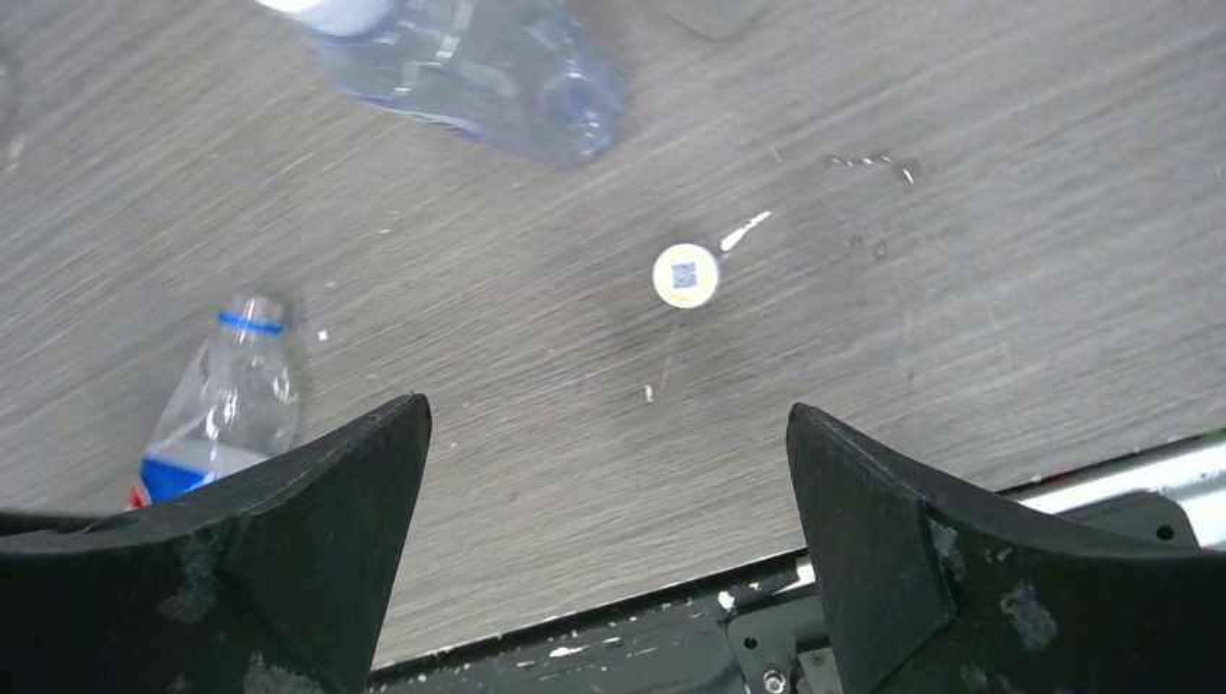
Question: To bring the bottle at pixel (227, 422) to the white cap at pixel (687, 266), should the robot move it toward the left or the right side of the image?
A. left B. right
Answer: B

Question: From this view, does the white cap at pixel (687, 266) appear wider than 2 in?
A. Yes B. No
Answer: B

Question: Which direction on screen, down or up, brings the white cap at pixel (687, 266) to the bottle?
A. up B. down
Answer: B

